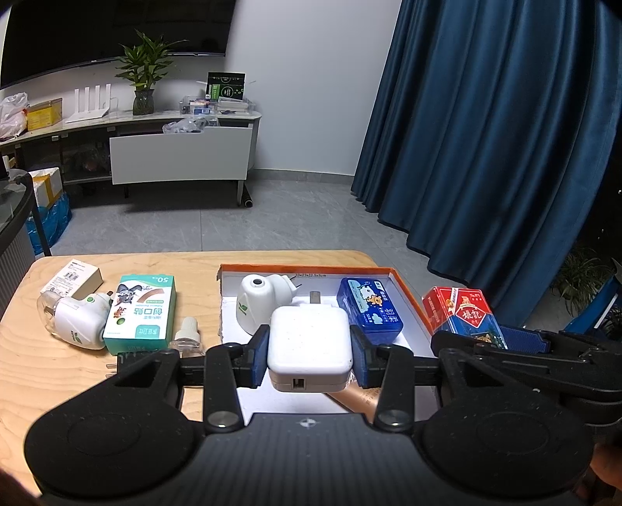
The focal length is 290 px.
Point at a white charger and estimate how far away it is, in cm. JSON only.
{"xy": [310, 348], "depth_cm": 12.7}
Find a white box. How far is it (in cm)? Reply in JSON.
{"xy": [78, 280], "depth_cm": 27.4}
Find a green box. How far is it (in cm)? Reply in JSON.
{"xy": [139, 324], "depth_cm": 24.8}
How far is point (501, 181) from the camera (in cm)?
90.3
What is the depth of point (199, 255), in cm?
40.3
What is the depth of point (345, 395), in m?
0.24
